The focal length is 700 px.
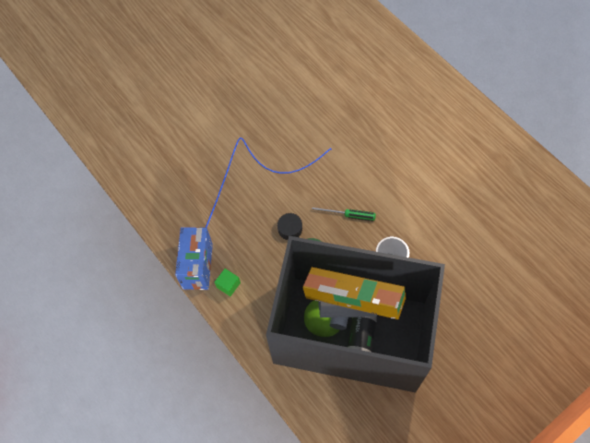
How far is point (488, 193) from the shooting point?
161.3cm

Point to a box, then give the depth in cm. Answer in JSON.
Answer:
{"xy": [355, 293], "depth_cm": 129.1}

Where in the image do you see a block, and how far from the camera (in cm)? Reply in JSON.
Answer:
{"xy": [227, 281], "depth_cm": 150.0}

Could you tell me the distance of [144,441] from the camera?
2.190 m

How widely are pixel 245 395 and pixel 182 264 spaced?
35.86 inches

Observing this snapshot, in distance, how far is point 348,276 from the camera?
4.326 ft

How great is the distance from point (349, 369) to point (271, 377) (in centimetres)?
18.1

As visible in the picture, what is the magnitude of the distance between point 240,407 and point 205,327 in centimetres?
29.4

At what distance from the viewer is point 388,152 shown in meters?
1.666

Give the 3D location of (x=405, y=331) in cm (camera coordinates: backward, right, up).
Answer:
(-147.8, 23.4, -23.4)

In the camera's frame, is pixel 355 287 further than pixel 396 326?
No

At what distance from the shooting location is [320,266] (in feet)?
4.705

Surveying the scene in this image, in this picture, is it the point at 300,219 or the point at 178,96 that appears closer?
the point at 300,219

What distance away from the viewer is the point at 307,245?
4.430ft

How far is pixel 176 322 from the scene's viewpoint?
2.350m

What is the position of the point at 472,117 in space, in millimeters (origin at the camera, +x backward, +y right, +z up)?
(-1700, 433, 253)

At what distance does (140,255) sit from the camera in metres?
2.458

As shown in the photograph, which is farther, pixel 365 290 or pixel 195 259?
pixel 195 259

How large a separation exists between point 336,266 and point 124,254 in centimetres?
125.2
